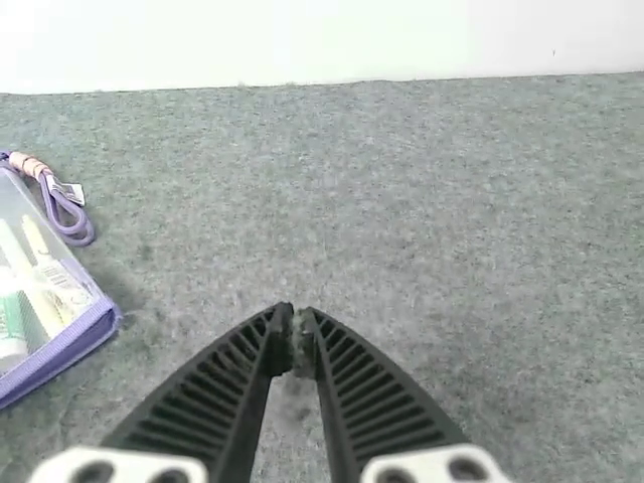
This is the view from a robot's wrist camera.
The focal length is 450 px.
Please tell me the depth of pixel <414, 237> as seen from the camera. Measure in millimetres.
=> 382
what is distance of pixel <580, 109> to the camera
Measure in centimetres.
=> 51.2
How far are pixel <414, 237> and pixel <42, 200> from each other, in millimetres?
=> 344
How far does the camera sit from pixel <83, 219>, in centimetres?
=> 40.0
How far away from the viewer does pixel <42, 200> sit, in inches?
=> 16.8
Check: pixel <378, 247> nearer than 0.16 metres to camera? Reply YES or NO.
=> NO.
